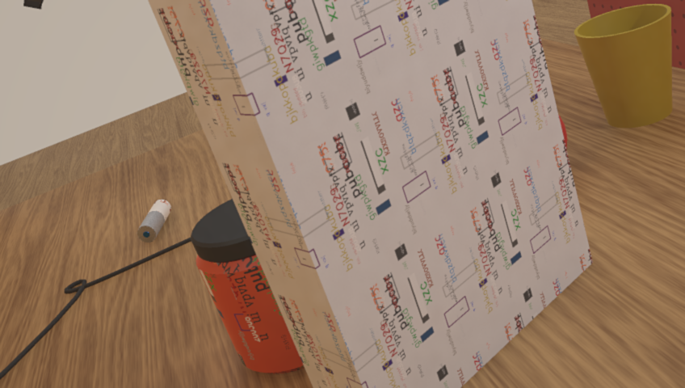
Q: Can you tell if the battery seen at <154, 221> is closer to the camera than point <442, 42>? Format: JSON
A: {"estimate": false}
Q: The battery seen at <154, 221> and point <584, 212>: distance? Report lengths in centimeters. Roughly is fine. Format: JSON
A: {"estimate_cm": 47}
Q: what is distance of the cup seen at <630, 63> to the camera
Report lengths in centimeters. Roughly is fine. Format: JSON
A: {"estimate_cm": 65}
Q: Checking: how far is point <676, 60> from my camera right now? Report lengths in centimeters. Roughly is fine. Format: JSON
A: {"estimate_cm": 116}
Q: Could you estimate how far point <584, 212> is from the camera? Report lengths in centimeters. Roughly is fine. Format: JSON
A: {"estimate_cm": 58}
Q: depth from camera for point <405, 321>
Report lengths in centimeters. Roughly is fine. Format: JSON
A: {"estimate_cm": 41}
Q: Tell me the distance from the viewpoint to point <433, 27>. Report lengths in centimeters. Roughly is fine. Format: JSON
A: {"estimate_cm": 40}
